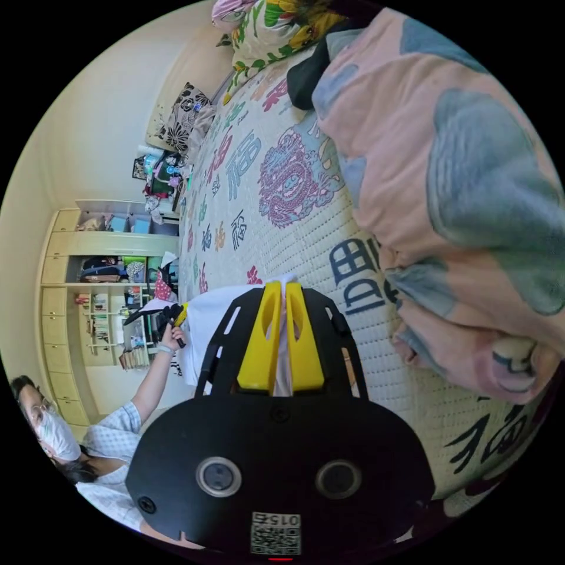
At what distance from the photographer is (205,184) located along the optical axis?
53.6cm

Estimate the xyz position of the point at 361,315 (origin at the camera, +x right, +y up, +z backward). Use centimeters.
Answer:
(7.2, -2.6, -13.6)

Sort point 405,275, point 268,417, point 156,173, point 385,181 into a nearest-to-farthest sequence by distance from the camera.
point 268,417
point 385,181
point 405,275
point 156,173

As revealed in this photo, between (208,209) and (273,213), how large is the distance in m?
0.35

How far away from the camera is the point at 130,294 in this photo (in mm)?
1983

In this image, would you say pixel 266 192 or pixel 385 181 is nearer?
pixel 385 181

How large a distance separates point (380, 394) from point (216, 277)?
0.38m

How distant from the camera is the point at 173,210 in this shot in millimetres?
1743

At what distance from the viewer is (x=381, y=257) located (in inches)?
4.51

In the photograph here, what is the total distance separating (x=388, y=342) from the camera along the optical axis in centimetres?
11.6

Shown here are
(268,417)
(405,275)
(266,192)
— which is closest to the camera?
(268,417)

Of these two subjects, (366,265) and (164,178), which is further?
(164,178)

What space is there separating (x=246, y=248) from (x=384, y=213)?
23.0cm

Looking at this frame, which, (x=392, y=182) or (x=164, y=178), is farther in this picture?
(x=164, y=178)

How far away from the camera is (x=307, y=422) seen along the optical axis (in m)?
0.04

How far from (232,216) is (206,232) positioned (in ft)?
0.58

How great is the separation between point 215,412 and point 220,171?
54.6 cm

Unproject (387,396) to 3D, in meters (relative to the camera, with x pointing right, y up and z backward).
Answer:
(0.095, -0.096, -0.109)

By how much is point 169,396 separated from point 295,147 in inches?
142.52

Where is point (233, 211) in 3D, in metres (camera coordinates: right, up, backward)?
(-0.098, 0.158, -0.318)

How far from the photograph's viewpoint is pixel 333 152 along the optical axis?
14.6 cm

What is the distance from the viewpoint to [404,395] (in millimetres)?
98

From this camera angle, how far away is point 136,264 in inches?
79.34
